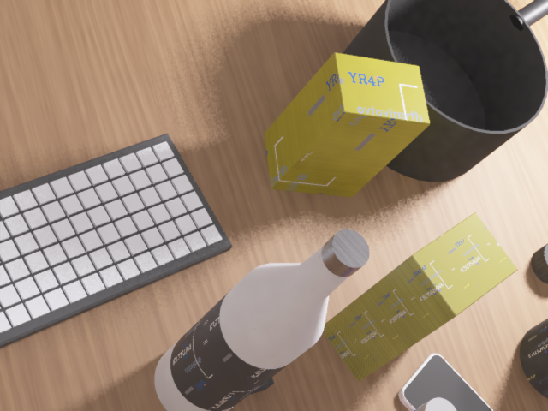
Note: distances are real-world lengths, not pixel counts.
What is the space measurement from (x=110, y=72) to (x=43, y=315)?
280mm

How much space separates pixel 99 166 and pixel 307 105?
8.14 inches

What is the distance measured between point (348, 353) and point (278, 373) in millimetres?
73

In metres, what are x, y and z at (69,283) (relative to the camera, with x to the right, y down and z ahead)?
(-0.180, 0.069, 1.104)

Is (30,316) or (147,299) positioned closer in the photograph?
(30,316)

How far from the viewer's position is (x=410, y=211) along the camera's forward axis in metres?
1.328

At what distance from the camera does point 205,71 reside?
129.2 centimetres

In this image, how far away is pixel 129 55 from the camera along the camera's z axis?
4.133 feet

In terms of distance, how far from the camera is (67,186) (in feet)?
3.750

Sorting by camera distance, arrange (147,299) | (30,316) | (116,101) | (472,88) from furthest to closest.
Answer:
(472,88) > (116,101) > (147,299) > (30,316)

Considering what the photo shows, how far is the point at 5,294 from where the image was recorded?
42.15 inches

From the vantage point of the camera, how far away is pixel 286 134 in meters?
1.240

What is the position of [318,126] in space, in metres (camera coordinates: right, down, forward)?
(0.042, -0.074, 1.178)

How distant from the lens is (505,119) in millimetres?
1388

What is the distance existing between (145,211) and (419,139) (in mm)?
305

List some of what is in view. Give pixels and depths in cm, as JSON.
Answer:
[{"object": "box", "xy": [419, 296], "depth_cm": 108.9}]

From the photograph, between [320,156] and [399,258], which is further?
[399,258]

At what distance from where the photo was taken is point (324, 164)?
122.6 centimetres
